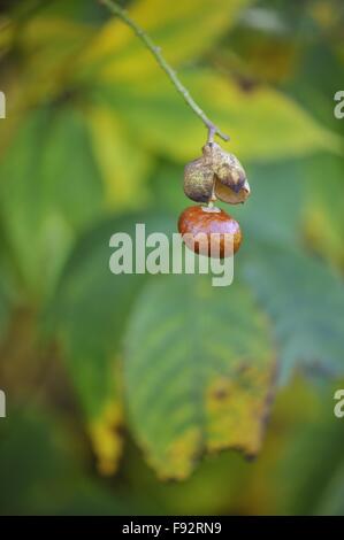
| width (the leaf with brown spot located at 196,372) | 0.086 m. |
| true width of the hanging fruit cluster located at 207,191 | 0.026 m. |
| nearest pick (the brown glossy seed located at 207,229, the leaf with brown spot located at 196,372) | The brown glossy seed. |
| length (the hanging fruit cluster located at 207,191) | 0.048 m. |
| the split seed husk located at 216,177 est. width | 0.029 m. |
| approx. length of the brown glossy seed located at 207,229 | 0.028 m. |
